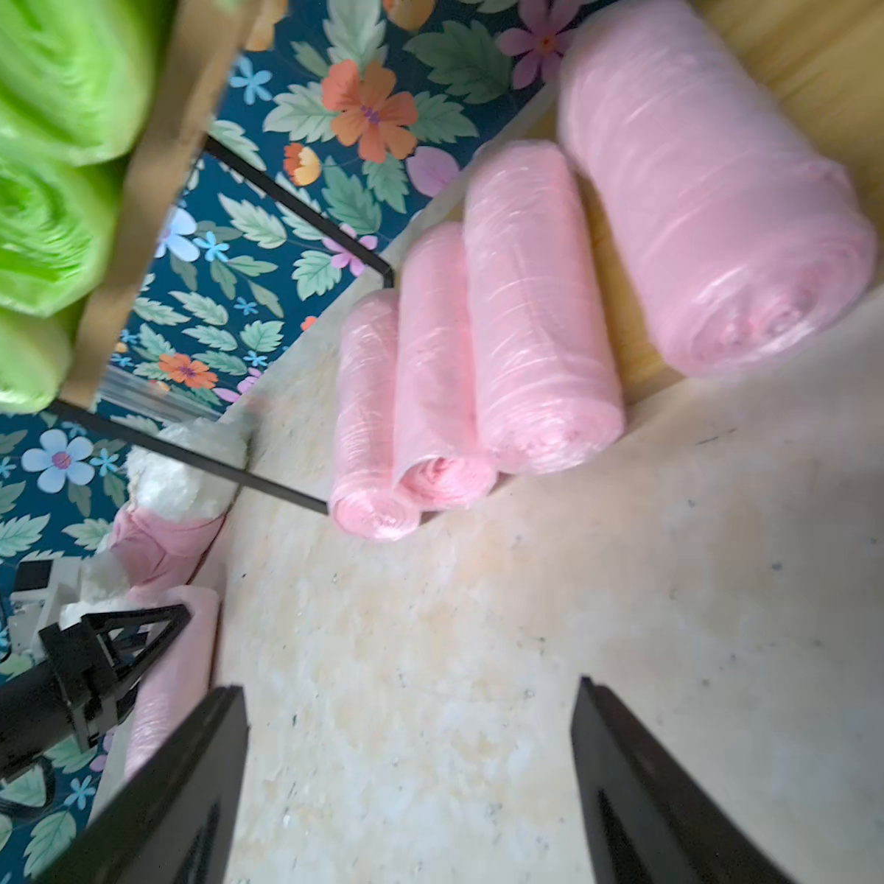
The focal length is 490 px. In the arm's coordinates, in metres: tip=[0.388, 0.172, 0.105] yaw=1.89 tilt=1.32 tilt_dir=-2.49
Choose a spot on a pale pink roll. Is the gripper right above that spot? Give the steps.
Pale pink roll: at (545, 373)
Spot straight below the gripper: (665, 767)
Offset right in the image ≈ 0.025 m (measured parallel to the ground, though from here the point appears left of the landing spot)
Offset up in the image ≈ 0.094 m
Image right, in the arm's axes = (cos(yaw), sin(yaw)) = (cos(1.89), sin(1.89)) = (-0.314, 0.949)
Image up, in the arm's axes = (-sin(yaw), cos(yaw)) = (-0.949, -0.314)
Move = offset right × image right + offset up × image up = 0.025 × (-0.314, 0.949) + 0.094 × (-0.949, -0.314) = (-0.097, -0.006) m
New position = tip + move = (0.388, 0.172) + (-0.097, -0.006) = (0.291, 0.166) m
Length of the move = √((-0.097)² + (-0.006)²) = 0.097 m
Lined up (within 0.02 m)? 0.097 ≥ 0.02, so no
